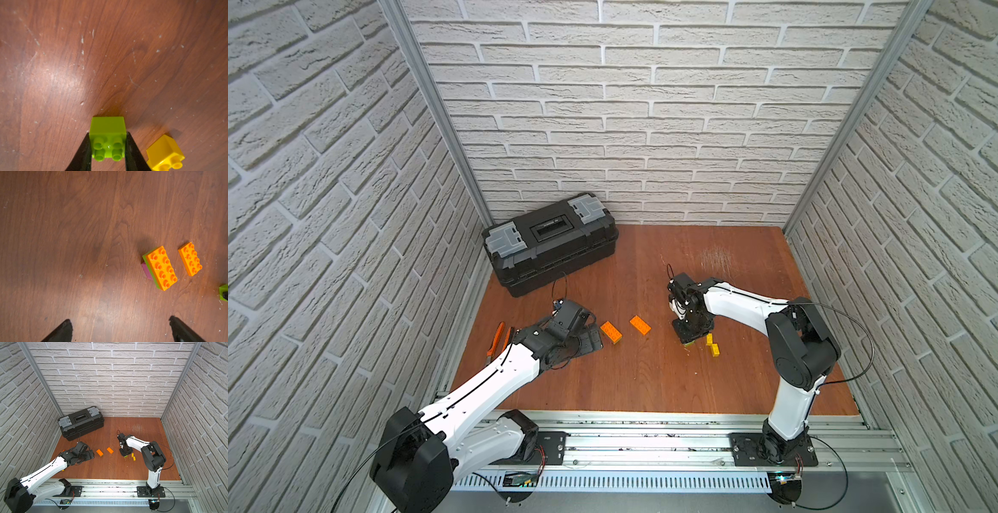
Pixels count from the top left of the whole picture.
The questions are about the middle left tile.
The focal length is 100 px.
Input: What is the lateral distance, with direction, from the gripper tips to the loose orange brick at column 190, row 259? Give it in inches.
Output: Right 5.6 in.
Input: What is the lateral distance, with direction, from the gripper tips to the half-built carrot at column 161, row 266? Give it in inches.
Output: Right 2.4 in.
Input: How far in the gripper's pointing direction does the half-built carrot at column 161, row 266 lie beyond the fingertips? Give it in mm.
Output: 81 mm.
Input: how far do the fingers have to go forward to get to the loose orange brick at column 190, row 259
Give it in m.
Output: 0.133 m.
